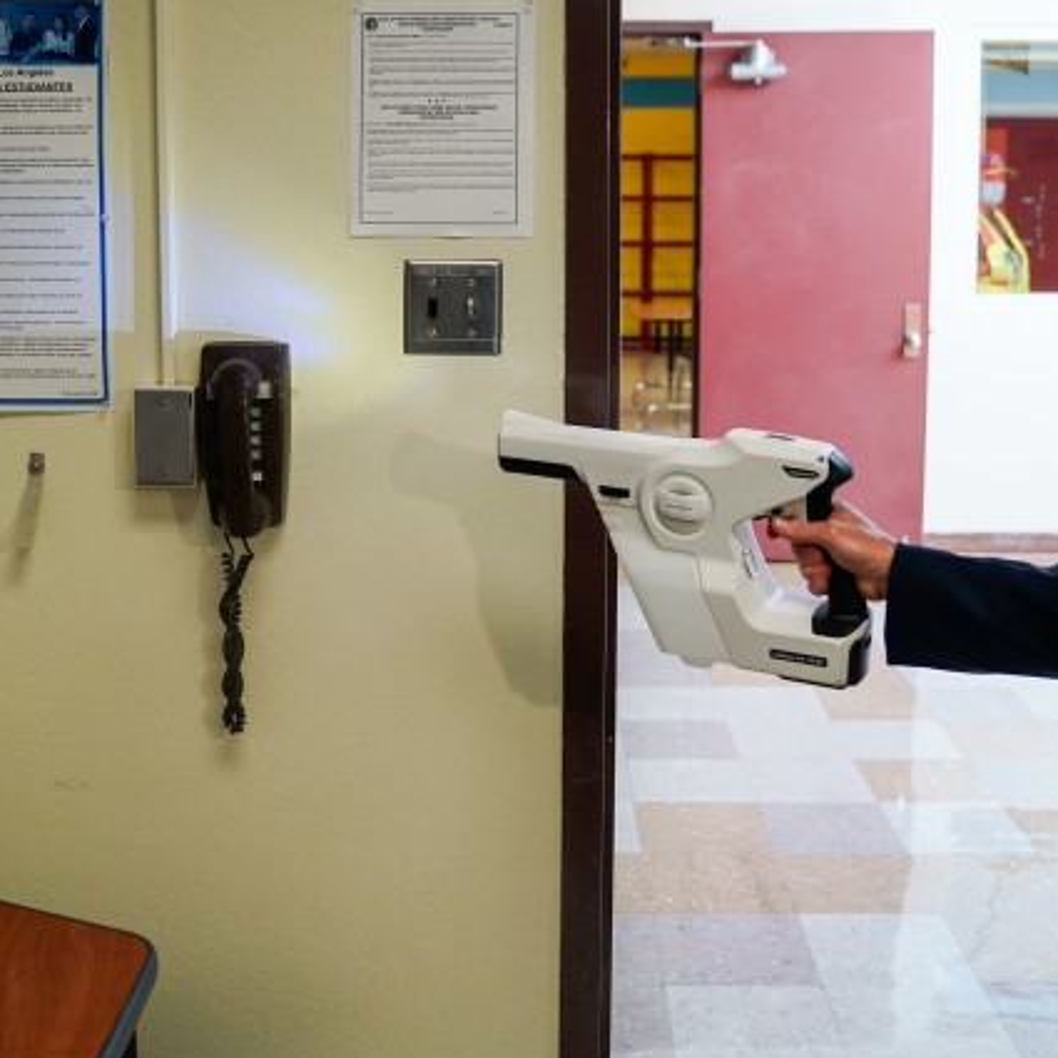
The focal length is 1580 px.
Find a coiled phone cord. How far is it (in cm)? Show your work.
Location: (232, 633)
Edge pixels: (230, 533), (235, 733)
Span in pixels = √((235 − 230)² + (733 − 533)²) = 200 px
True span ≈ 20.6 cm
Depth = focal length × true span / span in pixels = 1580 × 20.6 / 200 = 162.7 cm
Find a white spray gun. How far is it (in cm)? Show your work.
Location: (710, 538)
Edge pixels: (506, 411), (865, 658)
Span in pixels = √((865 − 506)² + (658 − 411)²) = 436 px
True span ≈ 38.6 cm
Depth = focal length × true span / span in pixels = 1580 × 38.6 / 436 = 139.9 cm
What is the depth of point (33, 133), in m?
1.598
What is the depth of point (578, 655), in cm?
165.3
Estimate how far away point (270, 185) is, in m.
1.611
